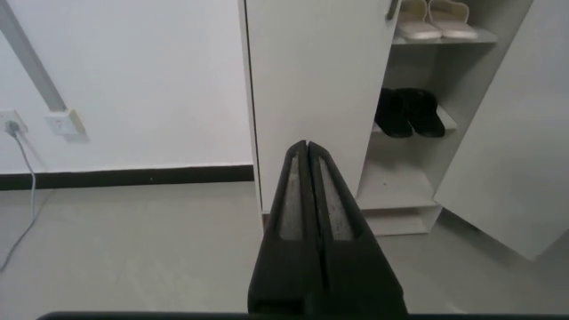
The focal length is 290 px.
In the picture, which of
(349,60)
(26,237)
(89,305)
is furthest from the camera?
(26,237)

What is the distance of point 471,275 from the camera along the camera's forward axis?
676mm

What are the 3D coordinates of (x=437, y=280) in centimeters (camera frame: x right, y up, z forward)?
(35.2, -26.7, 66.5)

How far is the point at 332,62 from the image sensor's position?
1.397ft

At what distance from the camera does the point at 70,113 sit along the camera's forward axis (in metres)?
0.699

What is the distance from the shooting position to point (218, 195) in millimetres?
839

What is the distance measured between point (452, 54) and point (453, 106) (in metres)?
0.108

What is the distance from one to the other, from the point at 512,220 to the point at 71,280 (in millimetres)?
935

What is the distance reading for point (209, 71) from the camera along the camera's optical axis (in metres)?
0.665

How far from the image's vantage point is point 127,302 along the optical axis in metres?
0.622

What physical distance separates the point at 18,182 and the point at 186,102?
58.5cm

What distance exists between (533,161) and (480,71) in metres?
0.177

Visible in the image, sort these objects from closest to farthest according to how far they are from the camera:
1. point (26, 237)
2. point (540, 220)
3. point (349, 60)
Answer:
point (349, 60), point (540, 220), point (26, 237)

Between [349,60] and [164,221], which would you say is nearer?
[349,60]

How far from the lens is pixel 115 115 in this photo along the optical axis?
2.371ft

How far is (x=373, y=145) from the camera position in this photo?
816 mm

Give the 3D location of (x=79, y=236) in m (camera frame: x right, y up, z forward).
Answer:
(-0.522, -0.187, 0.750)

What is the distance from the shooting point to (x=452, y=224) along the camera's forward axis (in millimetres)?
776

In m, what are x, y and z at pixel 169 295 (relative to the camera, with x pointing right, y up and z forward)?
(-0.246, -0.287, 0.633)

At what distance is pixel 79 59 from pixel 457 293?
0.970 metres

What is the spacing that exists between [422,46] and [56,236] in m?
1.006

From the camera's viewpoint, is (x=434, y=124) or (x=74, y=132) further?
(x=74, y=132)

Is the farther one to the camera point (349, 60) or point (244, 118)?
point (244, 118)
